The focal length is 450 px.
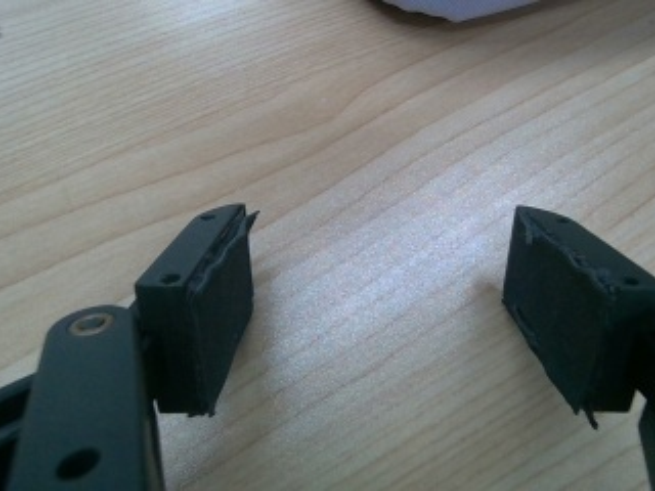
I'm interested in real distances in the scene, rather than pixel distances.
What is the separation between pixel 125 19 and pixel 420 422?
6.13 inches

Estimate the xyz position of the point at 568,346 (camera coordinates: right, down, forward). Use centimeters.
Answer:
(3.8, 1.6, 6.8)

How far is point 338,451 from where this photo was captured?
9.2 centimetres

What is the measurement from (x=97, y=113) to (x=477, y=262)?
117 mm

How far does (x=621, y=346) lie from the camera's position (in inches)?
2.37

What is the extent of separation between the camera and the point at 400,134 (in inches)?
5.05

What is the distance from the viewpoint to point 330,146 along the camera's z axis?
0.416ft

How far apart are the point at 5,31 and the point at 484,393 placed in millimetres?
182

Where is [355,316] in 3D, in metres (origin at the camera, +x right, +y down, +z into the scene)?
(0.007, 0.017, 0.104)

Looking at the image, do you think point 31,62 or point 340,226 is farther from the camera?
point 31,62

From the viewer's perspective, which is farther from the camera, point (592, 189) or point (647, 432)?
point (592, 189)

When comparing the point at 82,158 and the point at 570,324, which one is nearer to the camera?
the point at 570,324

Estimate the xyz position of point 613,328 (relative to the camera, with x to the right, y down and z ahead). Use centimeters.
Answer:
(4.0, 1.2, 5.9)

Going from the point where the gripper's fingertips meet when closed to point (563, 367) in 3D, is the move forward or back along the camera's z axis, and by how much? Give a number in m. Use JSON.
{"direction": "back", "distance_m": 0.037}

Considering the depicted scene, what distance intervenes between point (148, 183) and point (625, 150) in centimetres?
13.5

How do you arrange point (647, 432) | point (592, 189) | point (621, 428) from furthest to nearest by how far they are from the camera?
1. point (592, 189)
2. point (621, 428)
3. point (647, 432)

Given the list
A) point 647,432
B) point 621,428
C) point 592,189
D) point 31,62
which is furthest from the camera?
point 31,62

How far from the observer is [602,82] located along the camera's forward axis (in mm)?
136

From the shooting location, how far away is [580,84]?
5.35 inches

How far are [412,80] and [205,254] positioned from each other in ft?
0.313

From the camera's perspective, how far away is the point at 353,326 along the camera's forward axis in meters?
0.103

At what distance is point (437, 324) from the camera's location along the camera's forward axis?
0.103m

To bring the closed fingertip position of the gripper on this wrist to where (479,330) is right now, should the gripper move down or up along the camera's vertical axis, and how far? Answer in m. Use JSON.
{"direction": "down", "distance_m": 0.024}

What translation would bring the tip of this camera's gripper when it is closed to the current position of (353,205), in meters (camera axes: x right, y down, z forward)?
(-0.004, -0.006, 0.011)

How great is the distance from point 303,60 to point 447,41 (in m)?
0.048

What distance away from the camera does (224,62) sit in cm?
14.3

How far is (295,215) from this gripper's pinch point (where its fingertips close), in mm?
21
